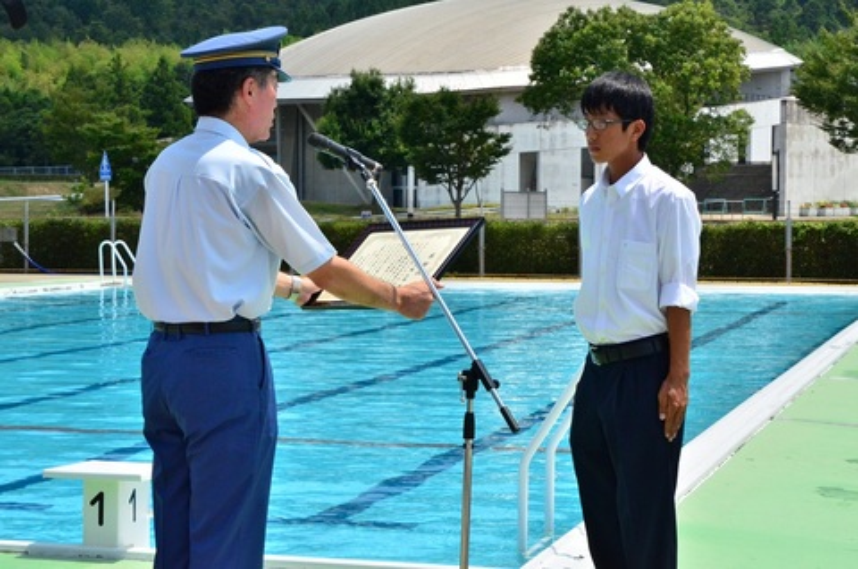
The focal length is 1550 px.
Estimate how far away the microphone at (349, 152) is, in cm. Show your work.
Opposite edges: (309, 134), (377, 172)
Actual size across the view ~ 24.0 cm
Apparent size = sqrt((377 - 309)**2 + (172 - 134)**2) = 78 px
Depth = focal length * actual size / apparent size = 1550 * 24.0 / 78 = 476.9 cm
